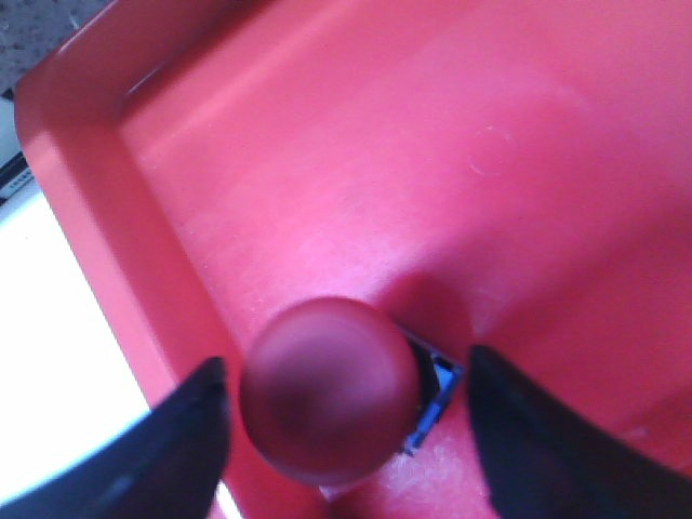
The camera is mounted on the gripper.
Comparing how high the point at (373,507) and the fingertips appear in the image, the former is lower.
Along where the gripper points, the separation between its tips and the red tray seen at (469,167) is 8 cm.
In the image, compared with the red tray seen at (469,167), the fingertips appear lower.
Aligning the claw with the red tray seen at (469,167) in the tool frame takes 4 cm right and 3 cm up.
